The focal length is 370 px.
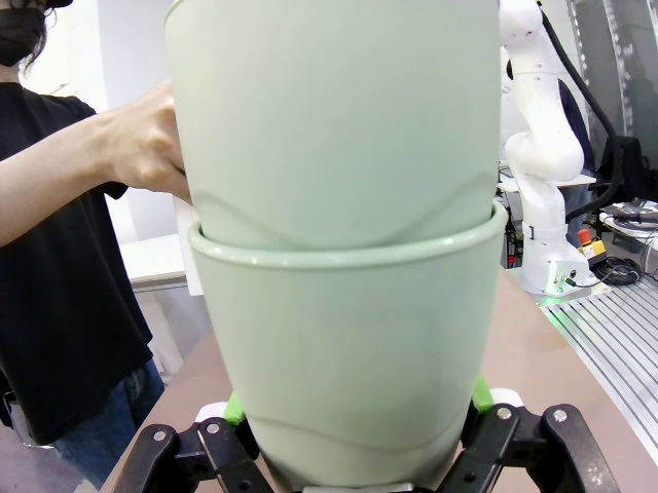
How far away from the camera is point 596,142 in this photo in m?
3.15

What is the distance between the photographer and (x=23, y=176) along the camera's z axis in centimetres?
25.0

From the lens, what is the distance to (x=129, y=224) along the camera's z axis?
1797mm

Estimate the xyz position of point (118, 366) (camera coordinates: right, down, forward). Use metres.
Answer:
(-0.381, 0.202, 0.576)

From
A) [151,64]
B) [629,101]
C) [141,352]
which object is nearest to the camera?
[141,352]

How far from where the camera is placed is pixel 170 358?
2.08 metres

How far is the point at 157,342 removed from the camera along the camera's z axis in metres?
2.05

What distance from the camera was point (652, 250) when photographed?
2.473ft

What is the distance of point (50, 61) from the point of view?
66.61 inches

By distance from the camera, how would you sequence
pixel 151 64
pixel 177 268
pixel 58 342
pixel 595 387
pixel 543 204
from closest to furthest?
pixel 595 387 → pixel 58 342 → pixel 543 204 → pixel 177 268 → pixel 151 64

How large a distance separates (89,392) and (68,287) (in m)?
0.18

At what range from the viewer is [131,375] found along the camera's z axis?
0.63m

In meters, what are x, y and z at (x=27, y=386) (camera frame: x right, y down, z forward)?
(-0.459, 0.200, 0.403)

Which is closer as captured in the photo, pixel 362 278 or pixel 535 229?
pixel 362 278

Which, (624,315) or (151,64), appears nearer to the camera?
(624,315)

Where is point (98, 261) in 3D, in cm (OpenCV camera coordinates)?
(-41.2, 1.3, 57.4)

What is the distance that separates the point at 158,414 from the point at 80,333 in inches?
7.88

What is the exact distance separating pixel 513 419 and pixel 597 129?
4.30 m

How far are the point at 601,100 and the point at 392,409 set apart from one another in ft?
13.81

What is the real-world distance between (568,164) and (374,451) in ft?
2.67

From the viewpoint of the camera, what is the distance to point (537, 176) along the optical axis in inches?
30.11

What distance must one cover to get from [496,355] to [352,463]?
0.45m

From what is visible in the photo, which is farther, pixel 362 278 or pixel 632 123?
pixel 632 123
